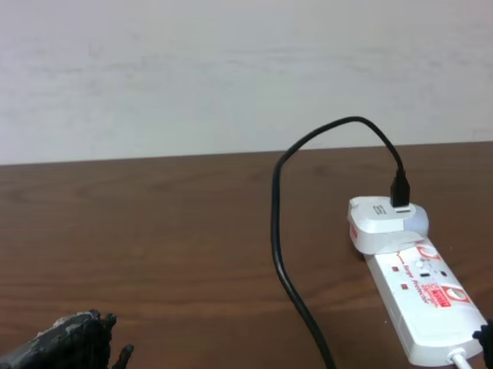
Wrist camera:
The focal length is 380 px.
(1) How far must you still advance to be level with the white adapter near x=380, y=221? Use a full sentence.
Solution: Counting only the direction the gripper points, the white adapter near x=380, y=221 is ahead of the jaw tips by 9.1 inches.
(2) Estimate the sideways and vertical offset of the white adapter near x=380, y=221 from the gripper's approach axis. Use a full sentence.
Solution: The in-plane displacement from the gripper axis to the white adapter near x=380, y=221 amounts to 3.1 inches to the right and 3.2 inches down.
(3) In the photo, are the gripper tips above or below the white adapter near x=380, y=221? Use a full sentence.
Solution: In the photo, the gripper tips are below the white adapter near x=380, y=221.
